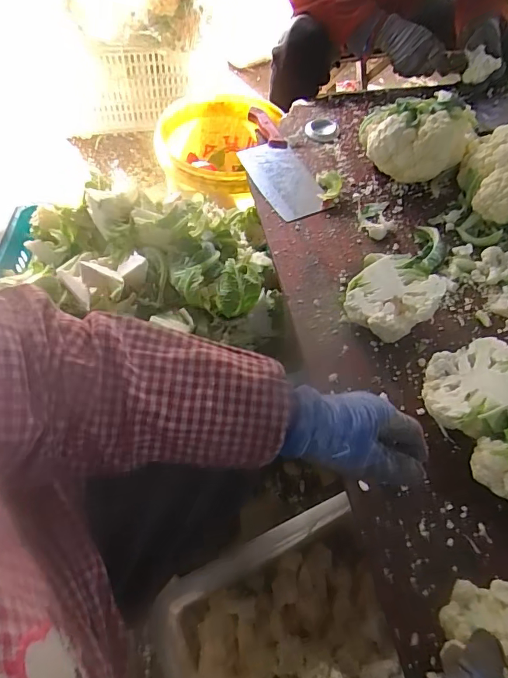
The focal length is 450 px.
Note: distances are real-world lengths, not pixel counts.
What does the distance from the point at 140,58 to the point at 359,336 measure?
976mm

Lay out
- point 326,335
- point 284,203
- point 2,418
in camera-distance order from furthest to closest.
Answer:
point 284,203 > point 326,335 > point 2,418

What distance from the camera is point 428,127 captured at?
2.076ft

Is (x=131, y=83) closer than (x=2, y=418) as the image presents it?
No

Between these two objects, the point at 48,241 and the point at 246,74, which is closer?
the point at 48,241

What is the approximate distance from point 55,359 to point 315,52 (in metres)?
1.083

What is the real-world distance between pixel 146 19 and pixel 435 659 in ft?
4.097

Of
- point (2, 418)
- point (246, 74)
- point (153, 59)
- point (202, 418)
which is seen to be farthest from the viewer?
point (246, 74)

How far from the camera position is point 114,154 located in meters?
1.245

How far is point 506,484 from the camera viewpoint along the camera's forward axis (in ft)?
1.388

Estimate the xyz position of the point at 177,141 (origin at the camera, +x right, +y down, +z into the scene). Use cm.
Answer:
(-17.2, -44.4, 100.9)

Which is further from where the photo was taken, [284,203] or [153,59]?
[153,59]

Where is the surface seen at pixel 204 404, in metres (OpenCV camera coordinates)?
(-0.036, 0.046, 0.319)

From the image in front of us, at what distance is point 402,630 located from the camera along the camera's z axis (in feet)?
1.320

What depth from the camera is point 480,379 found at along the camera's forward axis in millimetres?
476

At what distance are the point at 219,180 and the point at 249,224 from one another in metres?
0.124

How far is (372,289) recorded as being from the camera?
552 millimetres

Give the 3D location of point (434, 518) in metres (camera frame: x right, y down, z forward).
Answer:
(0.183, 0.182, 0.456)

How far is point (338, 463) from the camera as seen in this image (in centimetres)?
32.1

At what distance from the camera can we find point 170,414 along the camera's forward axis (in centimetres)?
31.6

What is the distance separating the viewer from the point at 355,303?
543mm

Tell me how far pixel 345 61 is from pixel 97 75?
635 millimetres

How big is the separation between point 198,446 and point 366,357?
0.294 metres
